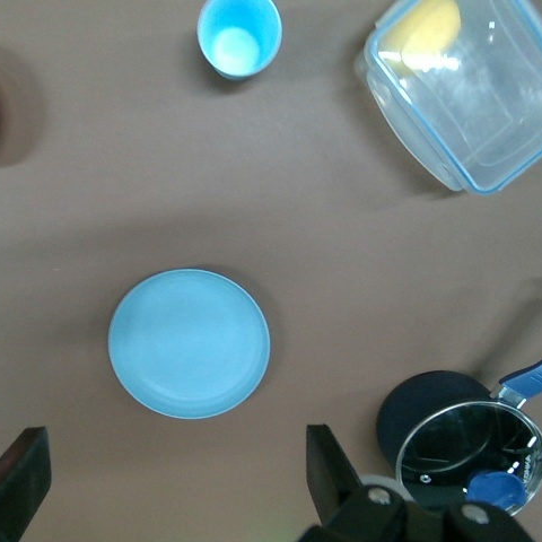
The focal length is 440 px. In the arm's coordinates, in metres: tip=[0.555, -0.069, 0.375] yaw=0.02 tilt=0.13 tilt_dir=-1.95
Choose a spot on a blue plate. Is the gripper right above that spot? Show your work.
Blue plate: pixel (189, 343)
Spot straight below the gripper: (211, 249)
Offset right in the image ≈ -0.030 m
Offset up in the image ≈ -0.121 m
Image right, in the arm's axes = (cos(yaw), sin(yaw)) = (cos(0.02), sin(0.02)) = (1.000, 0.020)
Image up, in the arm's axes = (-sin(yaw), cos(yaw)) = (-0.020, 1.000)
Move = offset right × image right + offset up × image up = -0.030 × (1.000, 0.020) + (-0.121) × (-0.020, 1.000) = (-0.028, -0.122) m
New position = tip + move = (0.555, -0.069) + (-0.028, -0.122) = (0.527, -0.191) m
Distance to move = √((-0.028)² + (-0.122)²) = 0.125 m
Lined up (within 0.02 m)? 0.125 ≥ 0.02, so no
